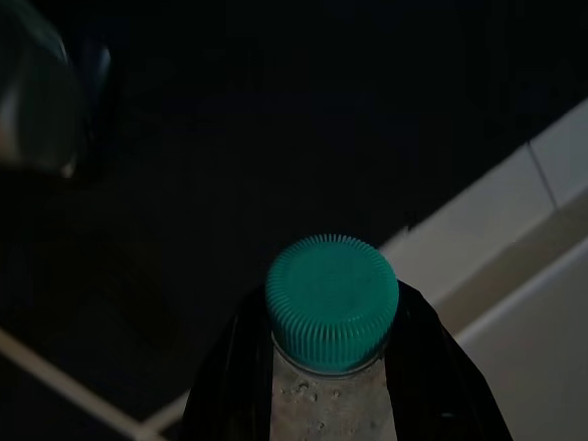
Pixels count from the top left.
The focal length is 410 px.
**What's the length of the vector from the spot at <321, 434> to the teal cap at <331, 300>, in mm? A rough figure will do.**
48

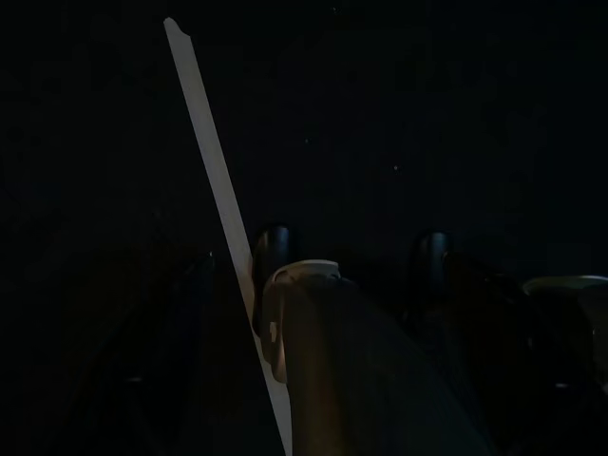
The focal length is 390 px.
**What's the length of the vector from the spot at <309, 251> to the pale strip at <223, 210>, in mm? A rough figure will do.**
150

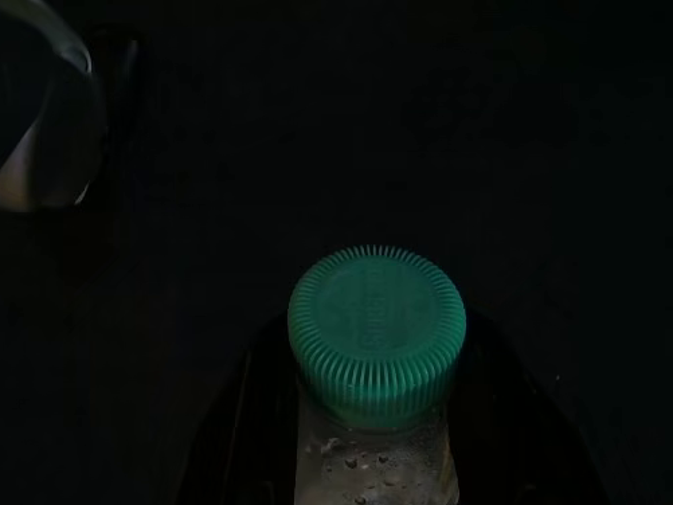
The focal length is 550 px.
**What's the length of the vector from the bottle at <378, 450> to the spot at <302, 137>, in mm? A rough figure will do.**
509

